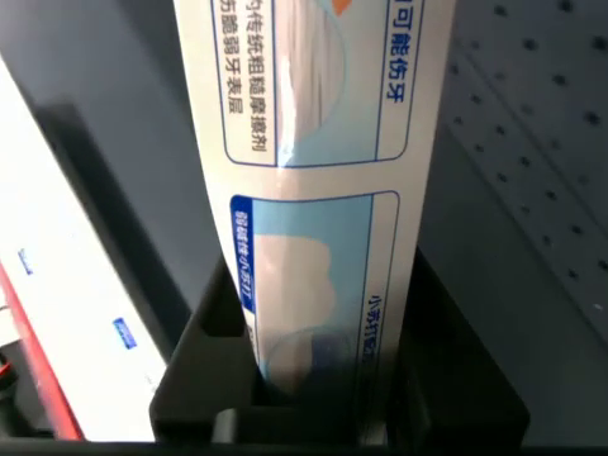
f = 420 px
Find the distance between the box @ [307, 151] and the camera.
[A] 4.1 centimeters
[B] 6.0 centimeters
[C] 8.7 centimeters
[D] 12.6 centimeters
[B]
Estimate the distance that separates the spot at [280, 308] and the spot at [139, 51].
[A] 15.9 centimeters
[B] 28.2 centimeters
[B]
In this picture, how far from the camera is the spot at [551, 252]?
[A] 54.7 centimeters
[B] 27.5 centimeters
[B]
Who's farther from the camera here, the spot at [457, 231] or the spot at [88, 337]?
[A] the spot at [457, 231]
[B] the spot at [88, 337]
[A]
